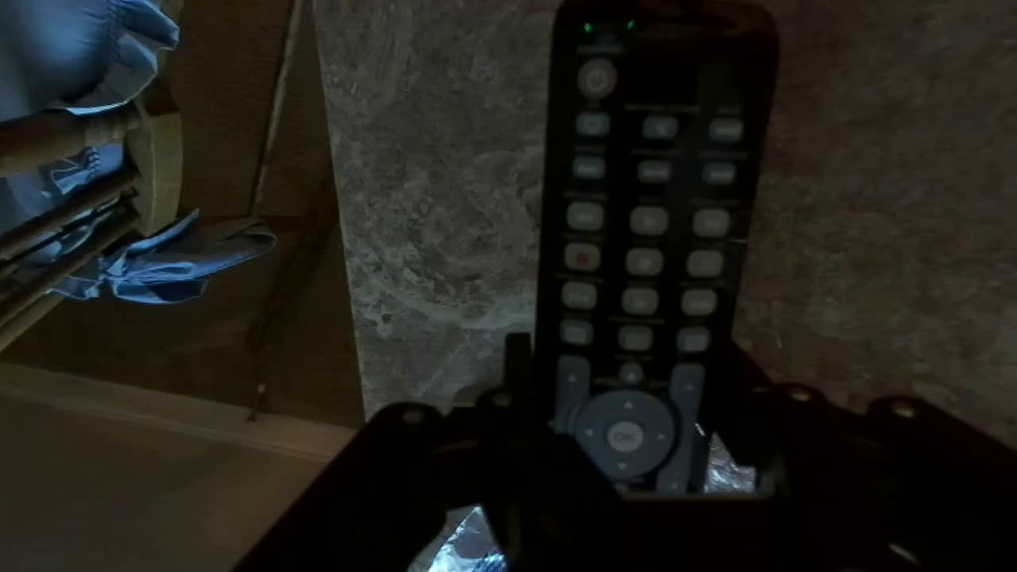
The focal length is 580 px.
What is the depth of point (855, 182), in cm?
22.2
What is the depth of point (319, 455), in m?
1.042
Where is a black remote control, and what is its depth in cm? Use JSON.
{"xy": [662, 68], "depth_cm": 12.5}
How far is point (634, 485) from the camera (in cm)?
15.4
